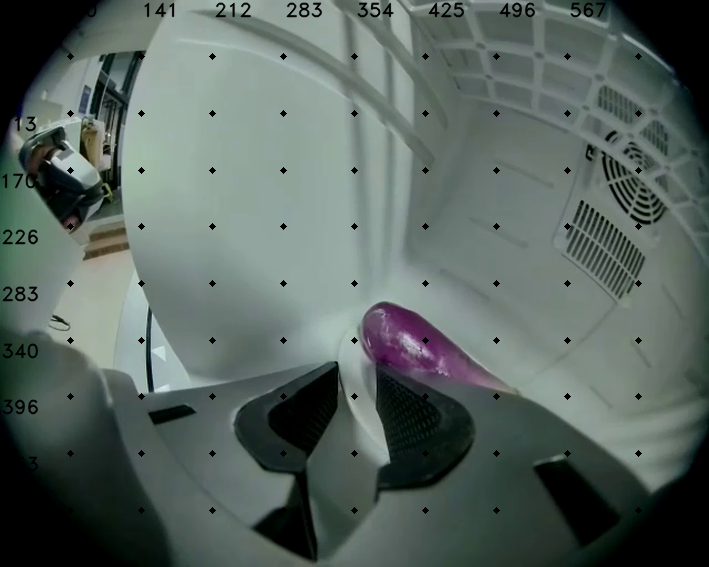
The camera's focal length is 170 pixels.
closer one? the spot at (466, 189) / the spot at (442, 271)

spot at (466, 189)

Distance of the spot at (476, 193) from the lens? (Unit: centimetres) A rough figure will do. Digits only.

13

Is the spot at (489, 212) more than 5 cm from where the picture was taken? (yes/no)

yes

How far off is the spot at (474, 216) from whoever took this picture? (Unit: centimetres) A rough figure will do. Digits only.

14

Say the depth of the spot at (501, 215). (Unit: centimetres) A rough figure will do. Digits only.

12

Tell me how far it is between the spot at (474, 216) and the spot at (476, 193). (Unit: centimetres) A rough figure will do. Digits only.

2

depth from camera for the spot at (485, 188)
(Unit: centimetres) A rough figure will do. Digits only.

12

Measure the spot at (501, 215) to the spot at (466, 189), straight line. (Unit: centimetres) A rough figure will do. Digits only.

4

